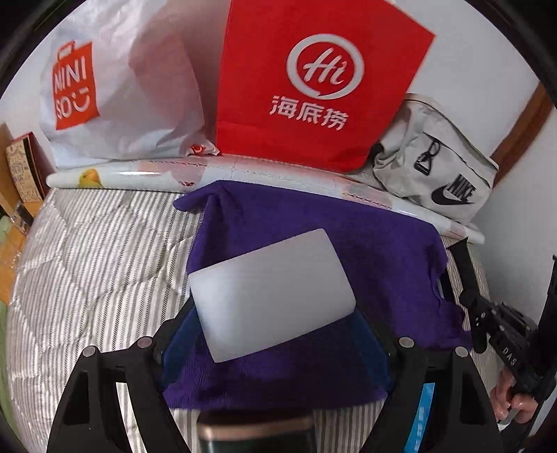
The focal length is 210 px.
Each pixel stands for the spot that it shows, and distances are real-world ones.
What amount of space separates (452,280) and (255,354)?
0.294 meters

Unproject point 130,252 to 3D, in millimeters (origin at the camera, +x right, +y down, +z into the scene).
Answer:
(-153, 11, 189)

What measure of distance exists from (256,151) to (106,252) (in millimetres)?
232

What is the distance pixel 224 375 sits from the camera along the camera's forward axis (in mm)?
140

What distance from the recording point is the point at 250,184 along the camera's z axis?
217 millimetres

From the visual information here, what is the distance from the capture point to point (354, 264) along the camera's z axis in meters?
0.241

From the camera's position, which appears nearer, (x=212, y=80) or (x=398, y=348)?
(x=398, y=348)

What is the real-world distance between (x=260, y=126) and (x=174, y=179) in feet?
0.415

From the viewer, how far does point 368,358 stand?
0.246 ft

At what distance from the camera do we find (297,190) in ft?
0.750

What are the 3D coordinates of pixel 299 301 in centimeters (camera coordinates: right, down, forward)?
(1.2, 3.0, 10.3)

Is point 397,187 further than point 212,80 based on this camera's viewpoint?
Yes

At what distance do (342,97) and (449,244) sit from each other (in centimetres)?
35.2

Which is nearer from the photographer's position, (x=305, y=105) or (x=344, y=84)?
(x=344, y=84)

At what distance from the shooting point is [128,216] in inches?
8.13

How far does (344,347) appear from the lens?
0.188 meters

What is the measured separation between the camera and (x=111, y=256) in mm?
180
